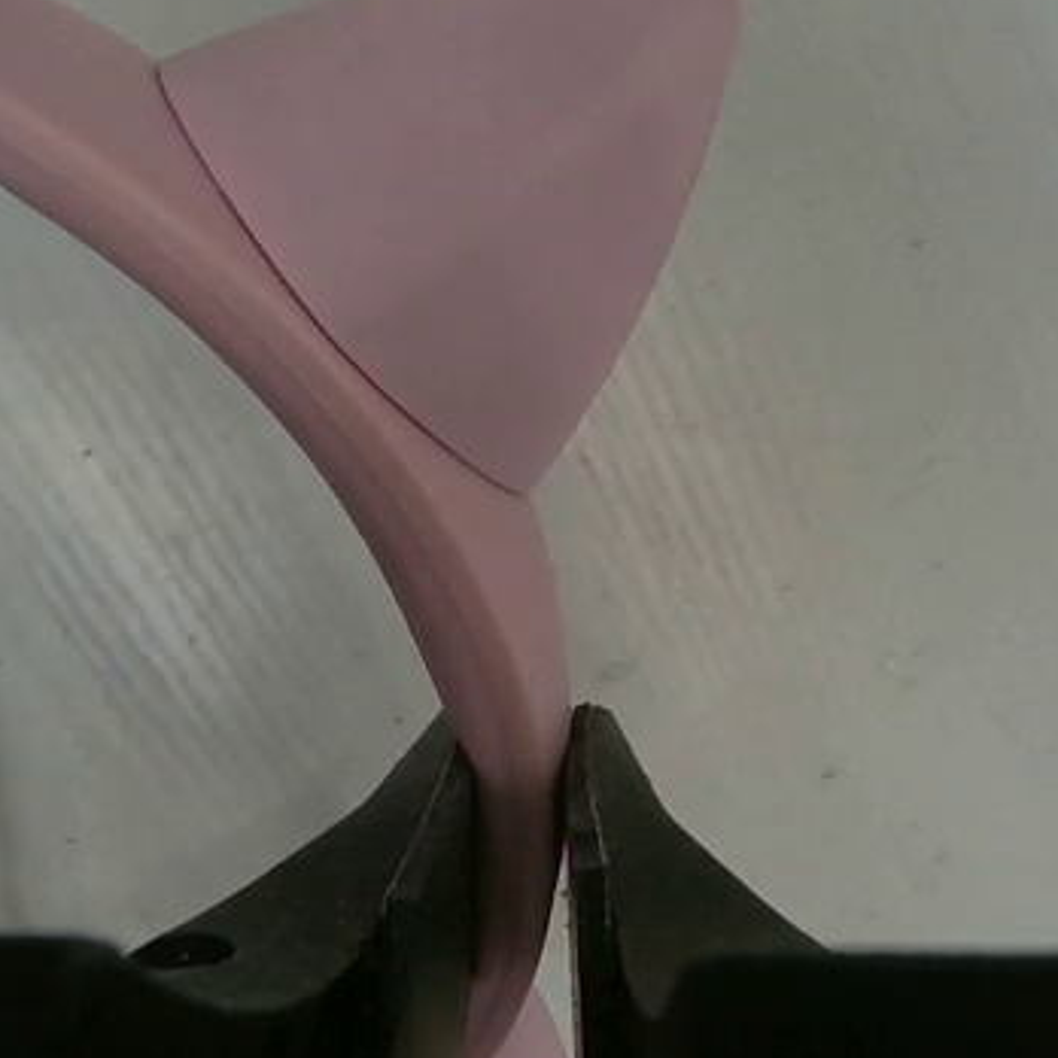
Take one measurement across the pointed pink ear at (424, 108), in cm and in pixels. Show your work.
Physical size ≈ 4.4 cm
Edges: (286, 16), (660, 266)
Size in the image = √((660 - 286)² + (266 - 16)²) = 450 px
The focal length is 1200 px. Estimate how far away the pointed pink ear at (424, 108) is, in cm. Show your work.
Distance = focal length · physical size / size in the image = 1200 · 4.4 / 450 = 11.7 cm
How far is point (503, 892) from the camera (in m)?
0.126
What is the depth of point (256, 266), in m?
0.102
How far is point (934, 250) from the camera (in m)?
0.203
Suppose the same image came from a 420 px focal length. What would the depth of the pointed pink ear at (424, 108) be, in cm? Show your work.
Distance = focal length · physical size / size in the image = 420 · 4.4 / 450 = 4.1 cm
